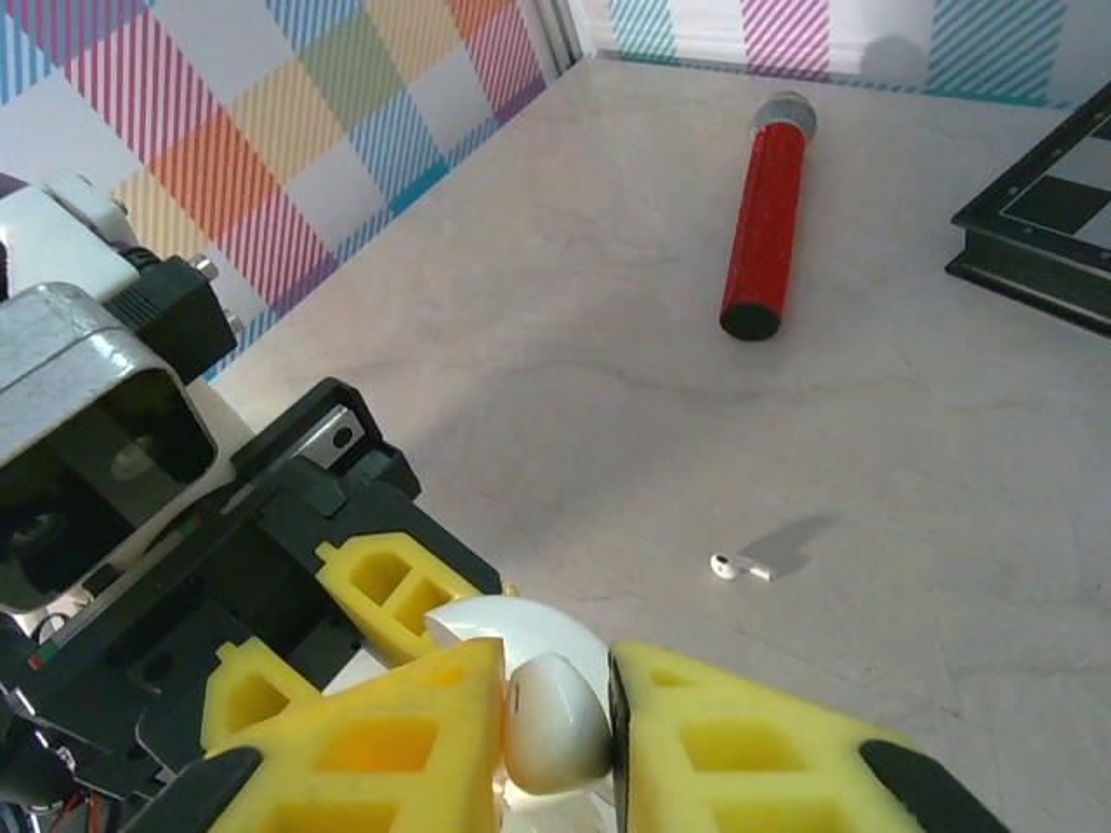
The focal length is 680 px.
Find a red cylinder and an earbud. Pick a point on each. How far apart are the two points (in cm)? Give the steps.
Red cylinder: pixel (761, 243), depth: about 45.7 cm
Earbud: pixel (558, 728), depth: about 8.1 cm
Gap across the image: about 21.0 cm
Depth gap = 45.7 - 8.1 = 37.6 cm
Total distance = sqrt(gap across the image^2 + depth gap^2) = sqrt(21.0^2 + 37.6^2) = 43.1 cm
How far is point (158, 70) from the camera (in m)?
0.57
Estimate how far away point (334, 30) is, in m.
0.65
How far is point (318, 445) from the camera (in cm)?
17.2
